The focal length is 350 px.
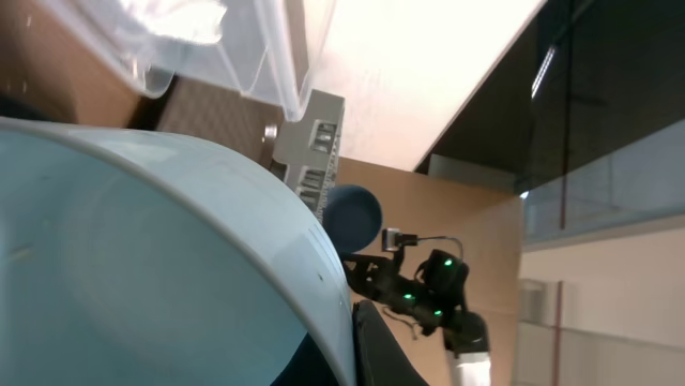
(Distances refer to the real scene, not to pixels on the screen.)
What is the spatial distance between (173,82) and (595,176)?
8.982 ft

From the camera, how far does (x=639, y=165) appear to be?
2065 mm

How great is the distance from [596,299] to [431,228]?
1.896 m

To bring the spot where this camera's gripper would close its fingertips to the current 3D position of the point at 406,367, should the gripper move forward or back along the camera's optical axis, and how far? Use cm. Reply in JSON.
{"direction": "back", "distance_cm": 3.5}

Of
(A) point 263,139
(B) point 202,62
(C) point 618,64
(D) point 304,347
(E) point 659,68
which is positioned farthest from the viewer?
(C) point 618,64

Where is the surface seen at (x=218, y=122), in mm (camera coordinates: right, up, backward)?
(-129, 72, -356)

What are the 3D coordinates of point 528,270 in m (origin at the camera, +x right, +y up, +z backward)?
(1.506, -0.637, -2.839)

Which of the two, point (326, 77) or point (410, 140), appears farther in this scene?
point (410, 140)

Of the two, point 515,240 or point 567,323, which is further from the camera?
point 567,323

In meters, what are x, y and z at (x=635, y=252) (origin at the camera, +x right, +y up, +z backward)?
(1.774, -0.363, -2.101)

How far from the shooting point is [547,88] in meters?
2.589

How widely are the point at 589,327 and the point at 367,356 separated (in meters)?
2.958

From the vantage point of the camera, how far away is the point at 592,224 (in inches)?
92.23

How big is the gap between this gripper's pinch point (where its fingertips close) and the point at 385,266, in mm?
472

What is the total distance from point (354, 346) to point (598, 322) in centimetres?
291.2

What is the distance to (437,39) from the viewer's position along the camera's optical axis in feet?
2.048

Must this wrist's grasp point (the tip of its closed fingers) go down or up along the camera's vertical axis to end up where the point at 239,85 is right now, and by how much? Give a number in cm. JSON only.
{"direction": "up", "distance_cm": 9.3}

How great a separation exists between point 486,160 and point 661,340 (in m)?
1.781

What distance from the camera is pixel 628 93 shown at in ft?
6.855

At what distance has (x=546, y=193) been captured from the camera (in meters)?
2.681

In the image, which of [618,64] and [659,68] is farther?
[618,64]

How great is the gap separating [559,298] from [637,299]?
1.748ft

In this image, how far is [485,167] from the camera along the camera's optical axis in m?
1.334

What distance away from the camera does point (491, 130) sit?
1.244 meters

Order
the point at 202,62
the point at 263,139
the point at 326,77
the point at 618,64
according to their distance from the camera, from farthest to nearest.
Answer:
the point at 618,64
the point at 326,77
the point at 263,139
the point at 202,62

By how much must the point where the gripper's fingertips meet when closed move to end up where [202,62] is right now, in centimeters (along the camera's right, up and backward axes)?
(-7.4, 10.2, -8.7)

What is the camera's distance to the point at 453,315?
0.572m
